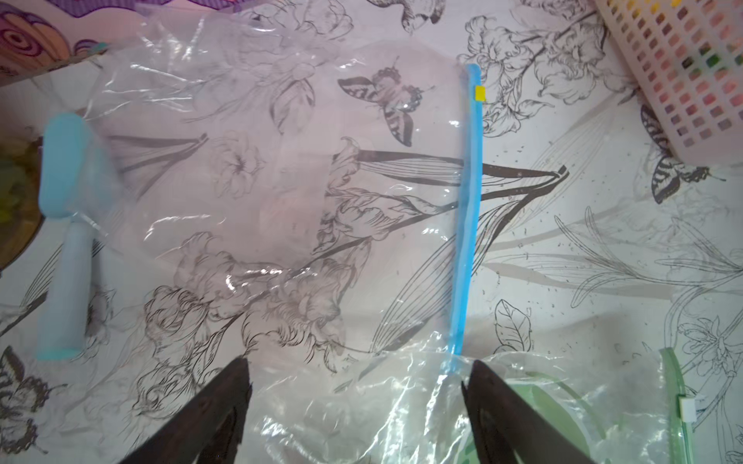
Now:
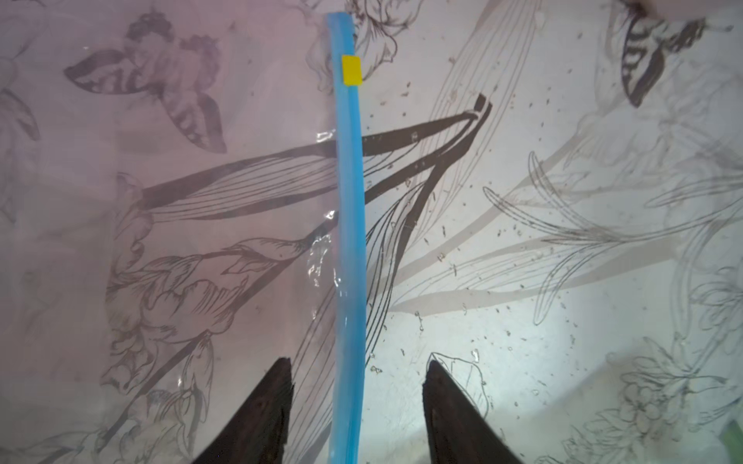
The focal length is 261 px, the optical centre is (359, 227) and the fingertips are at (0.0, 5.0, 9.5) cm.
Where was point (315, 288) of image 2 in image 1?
[440, 236]
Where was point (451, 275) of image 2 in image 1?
[524, 258]
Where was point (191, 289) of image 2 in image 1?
[369, 210]
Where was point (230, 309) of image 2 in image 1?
[387, 229]
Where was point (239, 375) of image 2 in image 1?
[381, 268]
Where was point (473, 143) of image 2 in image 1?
[554, 189]
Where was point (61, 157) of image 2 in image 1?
[322, 120]
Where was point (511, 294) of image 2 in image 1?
[559, 282]
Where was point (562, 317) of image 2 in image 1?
[589, 309]
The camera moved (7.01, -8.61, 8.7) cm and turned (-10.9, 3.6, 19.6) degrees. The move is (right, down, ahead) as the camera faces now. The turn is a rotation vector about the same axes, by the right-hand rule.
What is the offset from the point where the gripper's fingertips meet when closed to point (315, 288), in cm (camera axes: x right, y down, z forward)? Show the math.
In image 1: (440, 236)
Lens distortion: small
Without the rotation = (440, 236) rotated by (10.9, -3.6, -19.6) degrees = (414, 162)
Disparity in y = 162 - 288 = -126 px
Pixels from centre = 162 - 227 = -65 px
Depth = (focal length × move down - pixels from centre × move ahead) / disparity = (261 × (-8.61) - (-65) × 8.7) / (-126) = (-2247.21 - (-565.5)) / (-126) = -1681.71 / (-126) = 13.3 cm
Right of the camera ≈ -2.2 cm
Down from the camera ≈ 2.9 cm
From the fingertips = (right, down, depth) - fingertips = (-2.2, 2.9, 13.3) - (0.0, 5.0, 9.5) = (-2.2, -2.1, 3.8) cm
If I closed now, would that point be between the fingertips? no
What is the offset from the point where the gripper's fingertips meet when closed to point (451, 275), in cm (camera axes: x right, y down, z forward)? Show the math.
In image 1: (524, 258)
Lens distortion: small
Without the rotation = (524, 258) rotated by (10.9, -3.6, -19.6) degrees = (497, 156)
Disparity in y = 156 - 275 = -119 px
Pixels from centre = 156 - 227 = -71 px
Depth = (focal length × move down - pixels from centre × move ahead) / disparity = (261 × (-8.61) - (-71) × 8.7) / (-119) = (-2247.21 - (-617.7)) / (-119) = -1629.51 / (-119) = 13.7 cm
Right of the camera = (x - centre x) × depth / focal length = (451 - 359) × 13.7 / 261 = 4.8 cm
Down from the camera = (y - centre y) × depth / focal length = (275 - 227) × 13.7 / 261 = 2.5 cm
From the fingertips = (right, down, depth) - fingertips = (4.8, 2.5, 13.7) - (0.0, 5.0, 9.5) = (4.8, -2.5, 4.2) cm
If I closed now, would that point be between the fingertips? no
